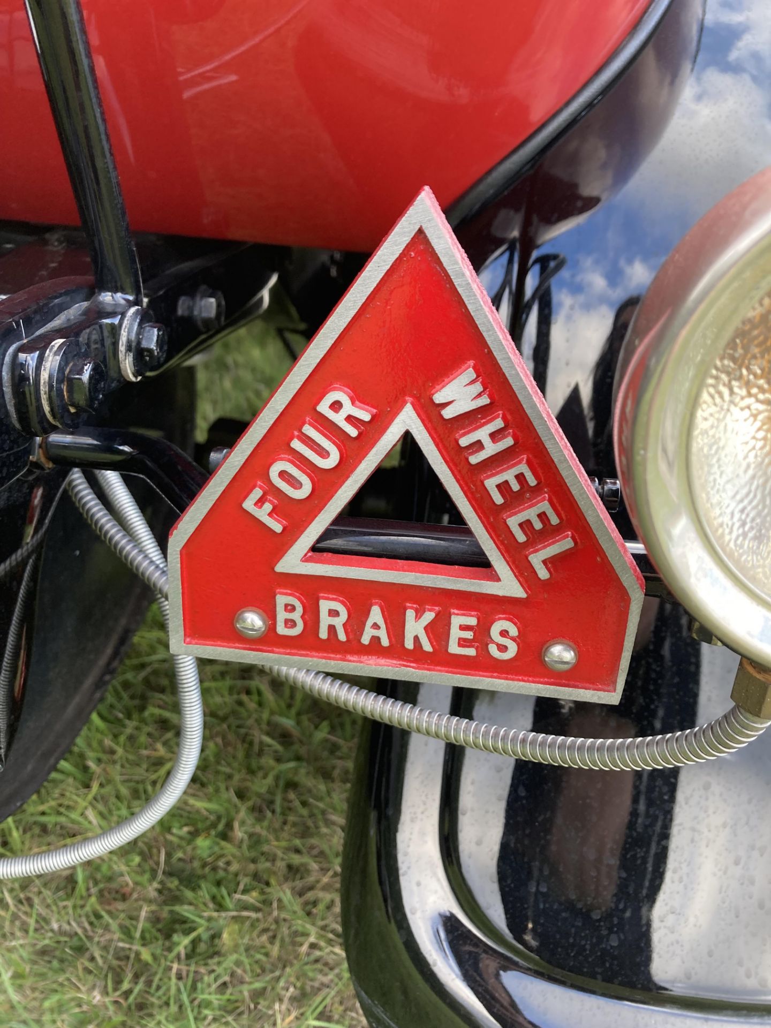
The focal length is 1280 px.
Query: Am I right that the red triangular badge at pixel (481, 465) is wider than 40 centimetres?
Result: no
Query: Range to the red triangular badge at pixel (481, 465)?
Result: 48.9 centimetres
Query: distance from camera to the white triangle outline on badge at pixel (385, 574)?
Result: 52.1 centimetres
